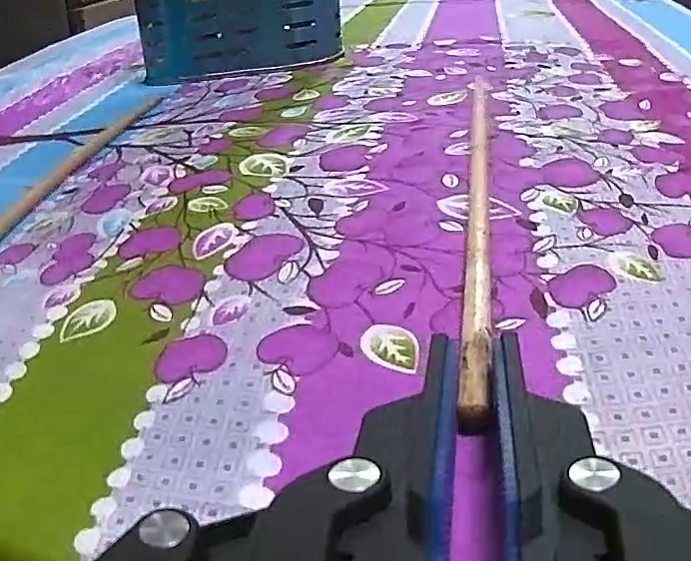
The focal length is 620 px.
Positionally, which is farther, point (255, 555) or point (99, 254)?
point (99, 254)

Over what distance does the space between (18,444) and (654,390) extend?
148 millimetres

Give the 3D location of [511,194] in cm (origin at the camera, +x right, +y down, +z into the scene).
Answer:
(5.7, -3.0, 20.4)

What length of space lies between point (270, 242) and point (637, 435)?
0.419 feet

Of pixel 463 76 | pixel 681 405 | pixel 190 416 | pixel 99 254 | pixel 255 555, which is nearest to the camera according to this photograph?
pixel 255 555

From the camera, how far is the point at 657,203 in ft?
0.613

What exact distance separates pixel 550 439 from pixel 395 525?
2.9cm

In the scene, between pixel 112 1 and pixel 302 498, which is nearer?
pixel 302 498

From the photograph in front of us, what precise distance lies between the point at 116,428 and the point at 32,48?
1.124 metres

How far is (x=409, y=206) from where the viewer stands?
0.678 ft

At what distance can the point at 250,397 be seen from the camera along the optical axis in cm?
13.8

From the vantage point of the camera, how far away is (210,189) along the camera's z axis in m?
0.238

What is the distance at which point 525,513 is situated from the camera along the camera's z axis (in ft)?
0.249

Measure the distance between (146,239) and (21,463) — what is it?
0.335 ft

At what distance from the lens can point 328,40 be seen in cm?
39.3

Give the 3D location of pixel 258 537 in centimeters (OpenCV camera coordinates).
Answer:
(-1.2, 3.3, 7.3)

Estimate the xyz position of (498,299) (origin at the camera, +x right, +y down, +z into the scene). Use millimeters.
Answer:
(40, 5, 157)

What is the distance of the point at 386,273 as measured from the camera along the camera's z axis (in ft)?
0.571

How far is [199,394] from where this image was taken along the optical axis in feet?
0.461

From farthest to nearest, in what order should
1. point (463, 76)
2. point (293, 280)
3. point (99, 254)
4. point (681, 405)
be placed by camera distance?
1. point (463, 76)
2. point (99, 254)
3. point (293, 280)
4. point (681, 405)

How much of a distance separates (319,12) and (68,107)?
191 mm

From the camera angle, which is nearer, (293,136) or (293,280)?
(293,280)

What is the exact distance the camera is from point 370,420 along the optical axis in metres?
0.102
